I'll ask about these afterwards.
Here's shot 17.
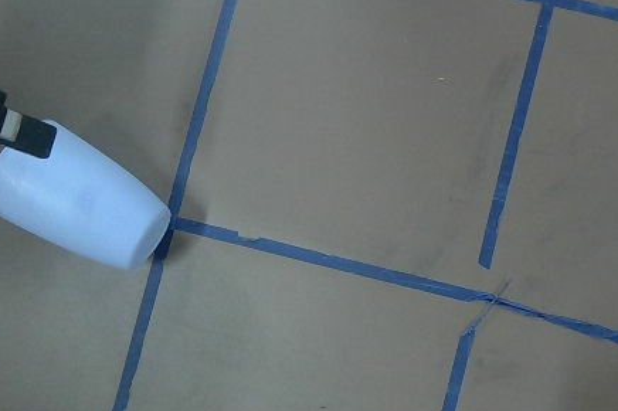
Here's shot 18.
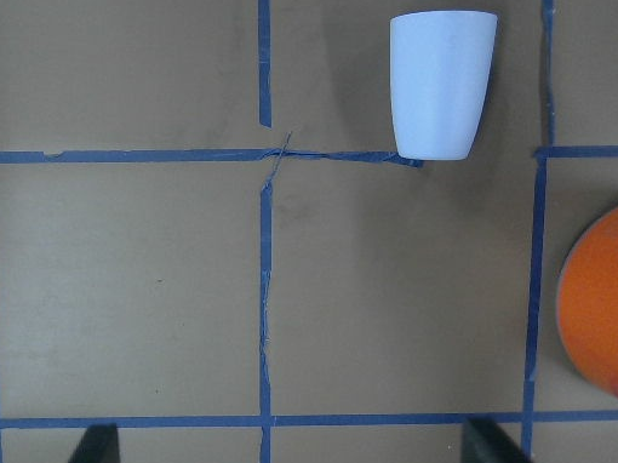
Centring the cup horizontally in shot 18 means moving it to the left.
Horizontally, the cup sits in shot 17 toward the left.
